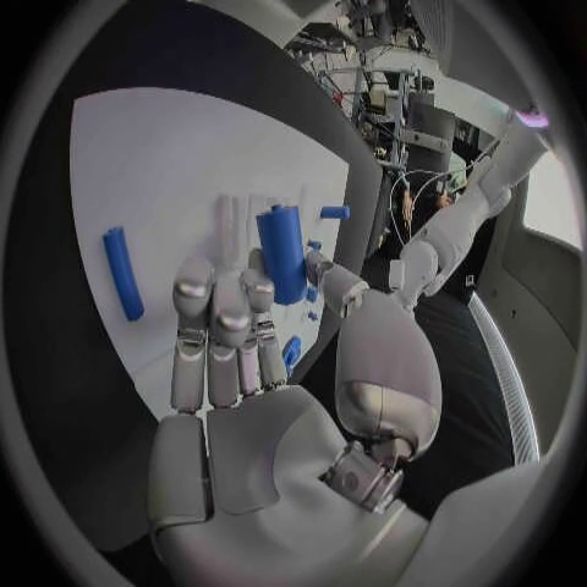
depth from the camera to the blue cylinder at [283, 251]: 118mm
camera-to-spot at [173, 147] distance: 80mm
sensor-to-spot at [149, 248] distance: 92mm
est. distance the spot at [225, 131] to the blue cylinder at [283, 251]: 94mm
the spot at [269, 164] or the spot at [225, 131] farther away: the spot at [269, 164]
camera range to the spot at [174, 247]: 108mm
